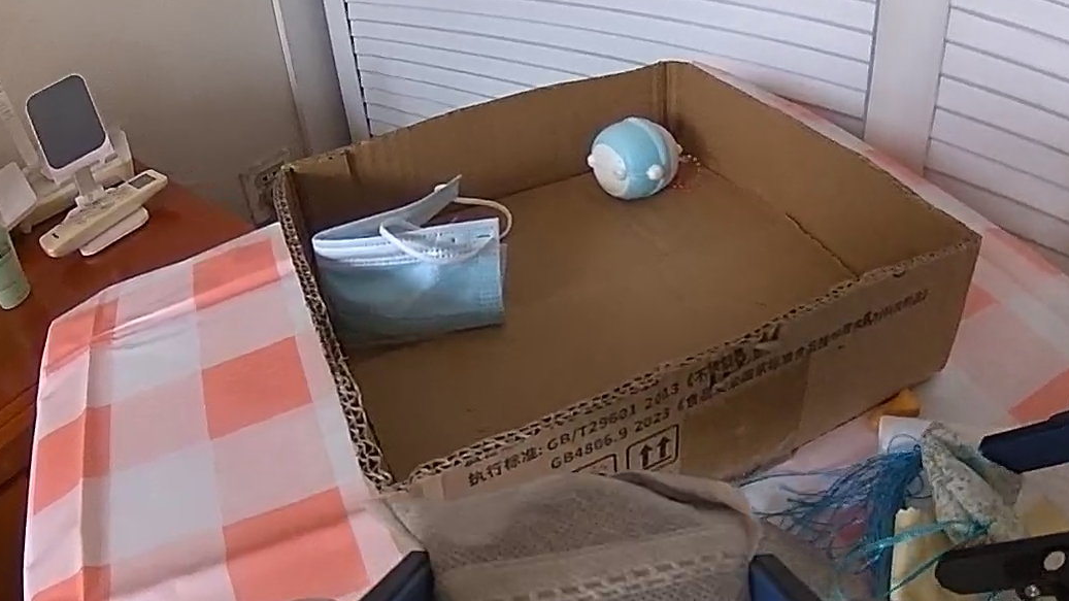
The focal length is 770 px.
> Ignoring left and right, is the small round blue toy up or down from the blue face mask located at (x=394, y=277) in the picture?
up
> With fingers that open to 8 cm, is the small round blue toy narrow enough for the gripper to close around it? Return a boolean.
true
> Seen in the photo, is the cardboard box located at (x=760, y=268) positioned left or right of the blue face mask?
right
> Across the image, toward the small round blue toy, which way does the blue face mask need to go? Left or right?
right
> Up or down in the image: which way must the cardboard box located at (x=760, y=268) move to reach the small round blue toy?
up
